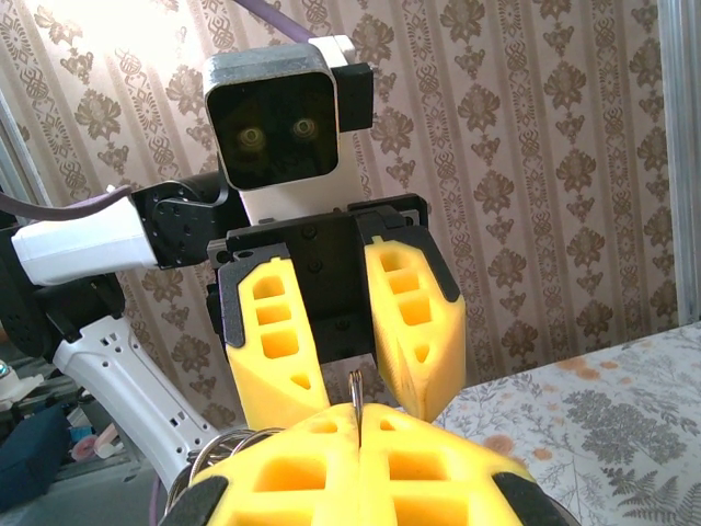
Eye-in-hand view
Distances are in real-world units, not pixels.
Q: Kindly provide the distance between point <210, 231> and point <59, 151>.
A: 544 millimeters
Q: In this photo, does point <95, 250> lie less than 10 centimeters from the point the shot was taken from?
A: No
